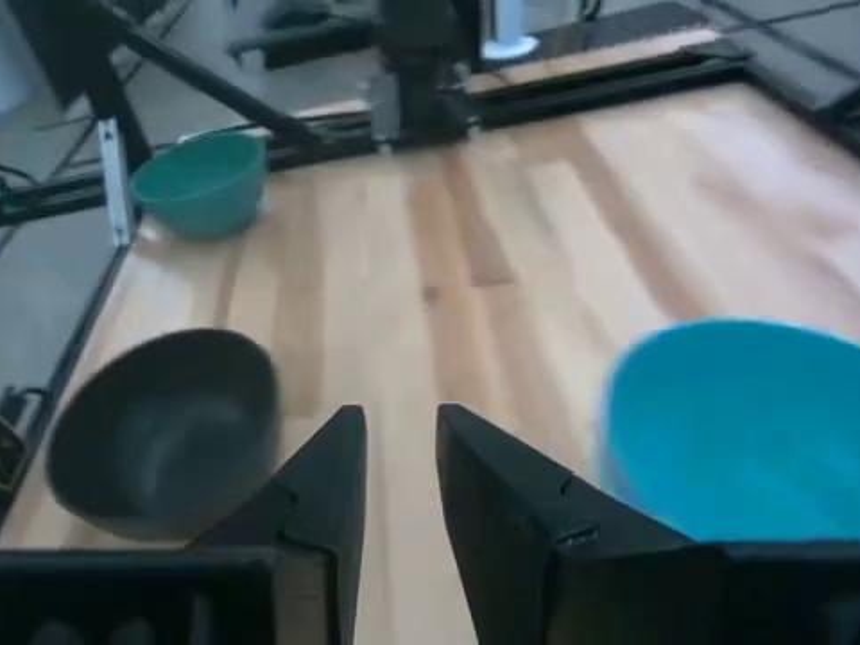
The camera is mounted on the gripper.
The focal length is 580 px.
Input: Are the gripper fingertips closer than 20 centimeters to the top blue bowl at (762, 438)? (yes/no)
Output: No.
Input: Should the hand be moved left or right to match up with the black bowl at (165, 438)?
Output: left
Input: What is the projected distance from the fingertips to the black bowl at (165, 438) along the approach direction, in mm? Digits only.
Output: 265
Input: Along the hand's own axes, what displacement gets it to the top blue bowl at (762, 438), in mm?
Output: 199 right, then 99 down, then 155 forward
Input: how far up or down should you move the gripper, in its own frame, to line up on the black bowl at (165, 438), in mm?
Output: 166 down
